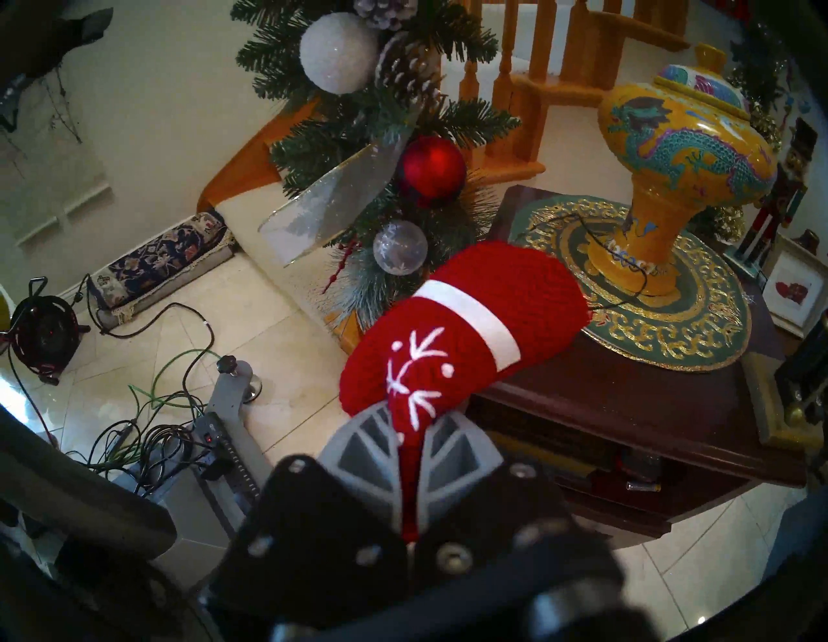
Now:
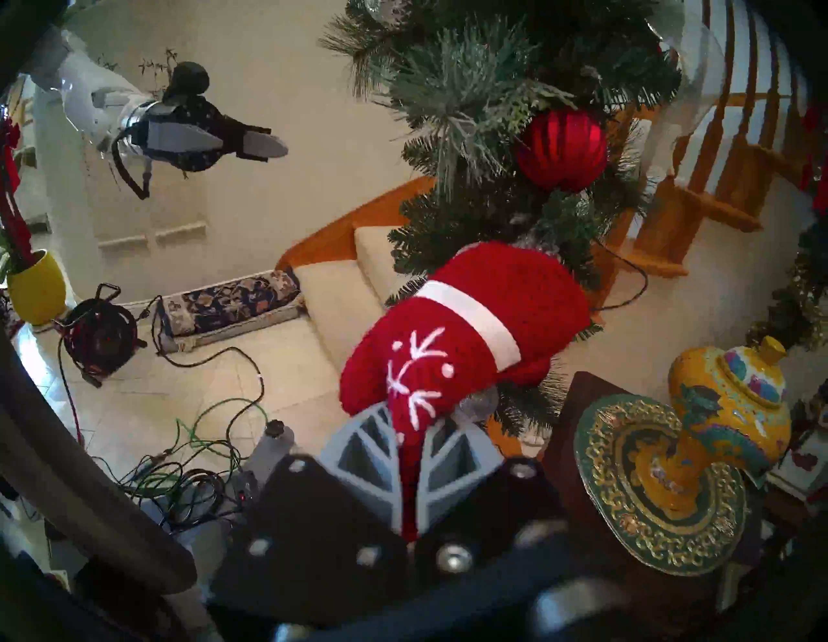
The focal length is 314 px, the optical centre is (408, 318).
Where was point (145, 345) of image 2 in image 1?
[88, 329]
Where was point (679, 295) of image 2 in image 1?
hidden
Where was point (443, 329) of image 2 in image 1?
moved
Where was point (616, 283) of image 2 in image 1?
[548, 120]
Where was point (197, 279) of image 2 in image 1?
[117, 243]
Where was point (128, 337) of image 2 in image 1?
[69, 326]
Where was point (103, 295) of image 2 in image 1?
[34, 291]
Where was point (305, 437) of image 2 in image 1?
[265, 368]
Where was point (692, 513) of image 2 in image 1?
[677, 299]
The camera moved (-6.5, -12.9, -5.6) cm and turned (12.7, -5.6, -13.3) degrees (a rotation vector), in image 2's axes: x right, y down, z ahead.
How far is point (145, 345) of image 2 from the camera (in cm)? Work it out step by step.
Match in image 1: (88, 329)
Lens distortion: too large to triangulate
Depth ≈ 132.2 cm
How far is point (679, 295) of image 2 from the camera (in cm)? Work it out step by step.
Match in image 1: hidden, so can't triangulate
Depth ≈ 78.1 cm
